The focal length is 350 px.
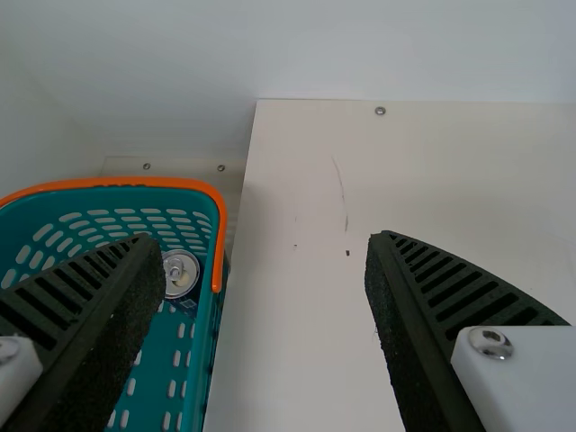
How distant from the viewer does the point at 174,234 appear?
47.3cm

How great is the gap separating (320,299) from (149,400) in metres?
0.277

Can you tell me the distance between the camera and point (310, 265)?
37.8cm

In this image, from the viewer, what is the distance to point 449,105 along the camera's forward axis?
1.520 feet

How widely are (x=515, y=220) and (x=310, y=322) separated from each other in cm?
25.4

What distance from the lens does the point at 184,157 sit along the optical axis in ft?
2.047

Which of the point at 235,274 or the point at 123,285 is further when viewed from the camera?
the point at 235,274

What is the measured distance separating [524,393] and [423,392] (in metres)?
0.019

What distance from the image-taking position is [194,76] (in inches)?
18.24

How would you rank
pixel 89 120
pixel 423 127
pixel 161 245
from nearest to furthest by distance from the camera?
pixel 423 127, pixel 161 245, pixel 89 120

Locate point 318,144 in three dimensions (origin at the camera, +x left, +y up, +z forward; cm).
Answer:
(-3.9, 8.4, 45.0)

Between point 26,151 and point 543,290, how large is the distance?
656mm

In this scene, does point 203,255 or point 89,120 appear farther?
point 89,120

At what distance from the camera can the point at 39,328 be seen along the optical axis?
2.91 inches

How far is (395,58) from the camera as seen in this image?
417mm

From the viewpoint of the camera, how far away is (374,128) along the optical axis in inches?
17.92

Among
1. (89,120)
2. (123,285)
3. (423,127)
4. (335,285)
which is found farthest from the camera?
(89,120)

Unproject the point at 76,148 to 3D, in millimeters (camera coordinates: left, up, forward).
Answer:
(346, 102, 572)

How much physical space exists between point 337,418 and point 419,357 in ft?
0.943

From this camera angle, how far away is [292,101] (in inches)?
19.12

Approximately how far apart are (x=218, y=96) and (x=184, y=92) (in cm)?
4.8

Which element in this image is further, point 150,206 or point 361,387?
point 150,206

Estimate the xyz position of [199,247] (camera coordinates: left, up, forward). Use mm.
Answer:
(125, -53, 494)
